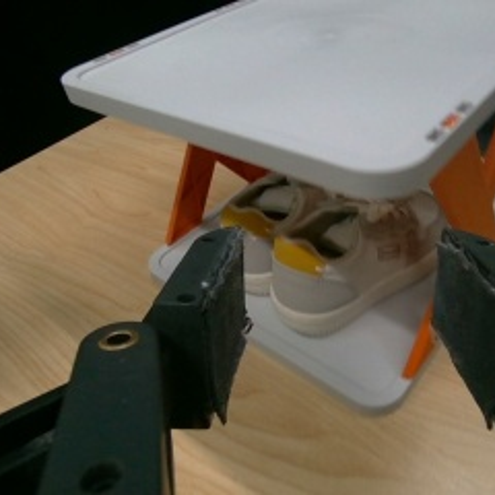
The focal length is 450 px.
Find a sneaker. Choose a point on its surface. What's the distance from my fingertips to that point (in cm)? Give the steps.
Where the fingertips would meet: pixel (339, 273), depth ~ 11.2 cm
Sneaker: pixel (357, 252), depth ~ 28.2 cm
Forward = object depth - fingertip depth = 28.2 - 11.2 = 17.0 cm
Right of the fingertips ~ 2.5 cm
Down from the fingertips ~ -0.3 cm
Total distance = sqrt(forward**2 + right**2 + down**2) = sqrt(17.0**2 + 2.5**2 + (-0.3)**2) = 17.2 cm
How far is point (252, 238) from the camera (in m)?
0.313
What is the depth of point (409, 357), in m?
0.270
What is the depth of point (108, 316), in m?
0.352
